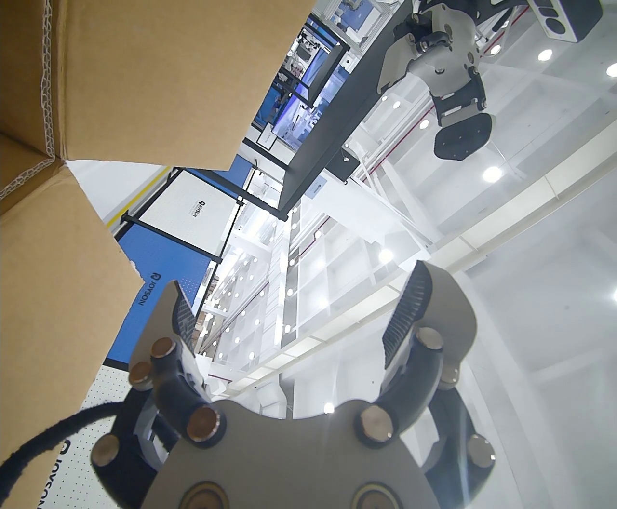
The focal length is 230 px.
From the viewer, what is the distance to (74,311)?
0.525ft

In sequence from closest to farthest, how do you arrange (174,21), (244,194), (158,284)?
1. (174,21)
2. (244,194)
3. (158,284)

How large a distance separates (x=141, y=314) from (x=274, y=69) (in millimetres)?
2357

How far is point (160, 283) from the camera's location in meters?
2.24

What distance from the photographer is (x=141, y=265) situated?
7.354 feet

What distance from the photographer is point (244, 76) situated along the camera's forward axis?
14.5 cm

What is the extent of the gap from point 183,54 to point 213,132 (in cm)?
5.3

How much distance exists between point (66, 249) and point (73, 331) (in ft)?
0.19

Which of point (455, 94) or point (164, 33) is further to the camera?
point (455, 94)

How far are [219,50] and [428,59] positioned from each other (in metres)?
0.18

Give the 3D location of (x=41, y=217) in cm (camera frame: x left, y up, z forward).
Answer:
(15.2, 2.4, 13.0)

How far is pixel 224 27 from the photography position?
11.8 cm

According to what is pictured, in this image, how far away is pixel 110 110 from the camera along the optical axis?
0.428 feet

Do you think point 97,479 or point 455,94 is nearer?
point 455,94

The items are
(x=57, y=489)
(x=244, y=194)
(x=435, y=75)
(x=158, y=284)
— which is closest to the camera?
(x=435, y=75)

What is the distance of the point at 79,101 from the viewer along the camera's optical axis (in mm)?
119

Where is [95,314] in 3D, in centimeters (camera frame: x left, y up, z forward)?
(15.8, -4.5, 17.9)

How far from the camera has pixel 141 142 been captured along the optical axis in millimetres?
155

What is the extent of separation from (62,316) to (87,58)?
0.16m

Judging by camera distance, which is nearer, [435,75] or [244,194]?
[435,75]

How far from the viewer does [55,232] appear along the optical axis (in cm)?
14.1

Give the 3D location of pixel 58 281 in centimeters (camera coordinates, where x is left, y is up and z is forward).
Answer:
(15.6, -1.5, 14.6)

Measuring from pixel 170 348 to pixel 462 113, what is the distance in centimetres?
31.7
